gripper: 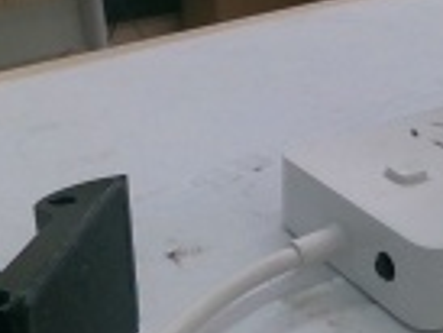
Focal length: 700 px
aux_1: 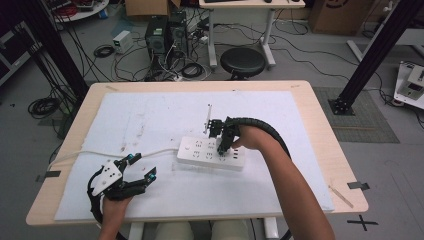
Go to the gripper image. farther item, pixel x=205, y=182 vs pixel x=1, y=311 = Pixel x=205, y=182.
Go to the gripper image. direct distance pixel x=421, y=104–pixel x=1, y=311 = 0.331 m.
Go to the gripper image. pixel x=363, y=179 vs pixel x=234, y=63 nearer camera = Pixel x=363, y=179.
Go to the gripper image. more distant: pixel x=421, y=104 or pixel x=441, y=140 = Pixel x=421, y=104.
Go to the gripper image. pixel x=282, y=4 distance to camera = 2.947 m.
